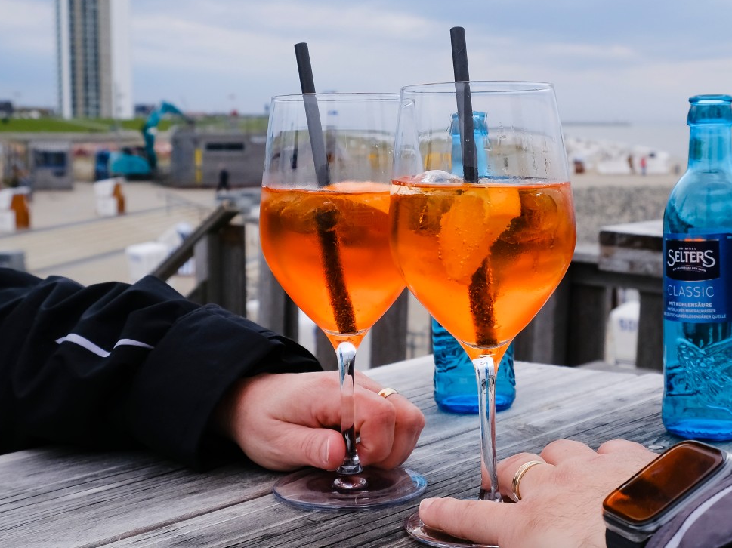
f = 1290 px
Question: Find which of the blue glass bottle at (711,286) and the orange slice in drink at (475,227) lies farther from the camera.
A) the blue glass bottle
B) the orange slice in drink
Answer: A

Question: For this image, determine the depth of the black drinking straw at (470,175).
A) 30.8cm
B) 62.2cm
Answer: B

Question: Looking at this photo, what's the depth of the second aperol spritz glass at (335,259)?
A) 132.7cm
B) 33.8cm
C) 67.0cm
Answer: C

Question: Tell me the distance between the camera and the second blue bottle behind glass at (445,344).
A) 179.8cm
B) 42.4cm
C) 20.6cm
D) 87.3cm
Answer: D

Question: I'd like the distance from the camera to the jacket cuff at (203,380).
A) 70.5cm
B) 42.1cm
Answer: A

Question: how far past the point at (449,106) is the point at (105,423), depth-wise
A) 21.0cm
B) 10.3cm
Answer: B

Question: depth of the point at (435,111)
A) 62.7cm
B) 36.1cm
C) 20.7cm
Answer: A

